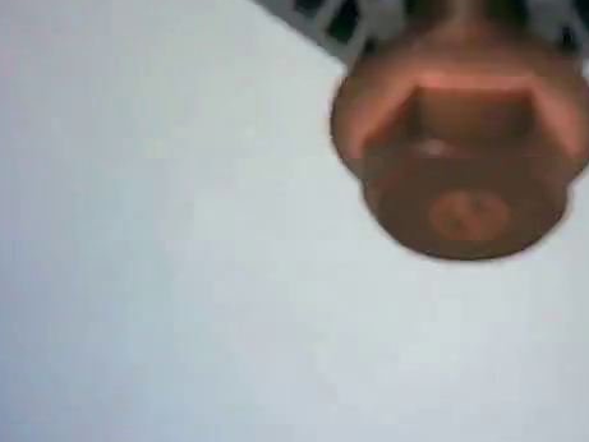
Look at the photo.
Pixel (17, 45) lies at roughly 30.5 centimeters from the camera.
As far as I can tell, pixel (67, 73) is 29.9 centimeters from the camera.
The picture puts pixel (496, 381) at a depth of 25.9 centimeters.
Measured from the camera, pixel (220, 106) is 28.1 centimeters away.
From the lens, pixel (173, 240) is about 29.7 centimeters away.
